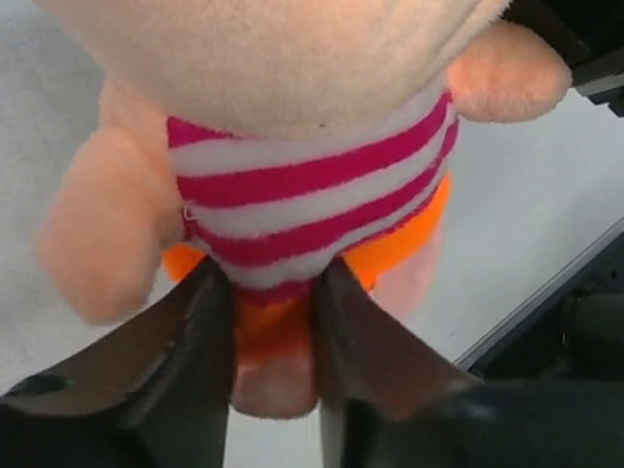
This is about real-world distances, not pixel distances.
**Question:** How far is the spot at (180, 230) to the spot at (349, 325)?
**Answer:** 0.042 metres

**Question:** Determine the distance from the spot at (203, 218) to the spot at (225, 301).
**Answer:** 0.021 metres

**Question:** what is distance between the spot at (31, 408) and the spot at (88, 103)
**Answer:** 0.262 metres

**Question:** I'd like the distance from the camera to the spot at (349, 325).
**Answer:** 0.098 metres

